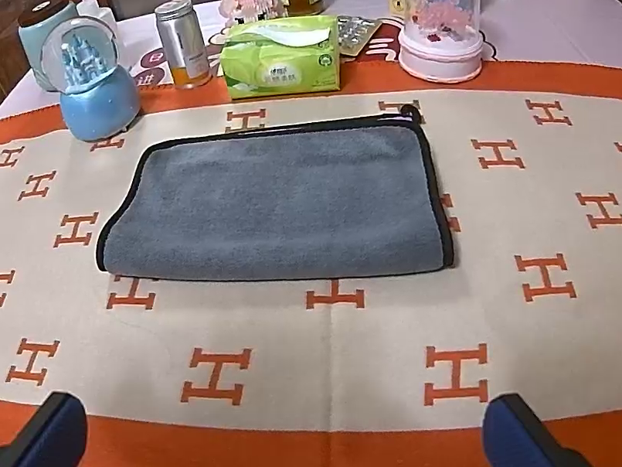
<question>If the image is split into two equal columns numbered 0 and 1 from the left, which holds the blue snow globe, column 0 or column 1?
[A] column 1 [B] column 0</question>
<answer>B</answer>
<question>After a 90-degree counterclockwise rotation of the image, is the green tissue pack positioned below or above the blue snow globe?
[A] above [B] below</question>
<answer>A</answer>
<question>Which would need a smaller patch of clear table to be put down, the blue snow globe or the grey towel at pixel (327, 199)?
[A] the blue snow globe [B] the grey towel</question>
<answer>A</answer>
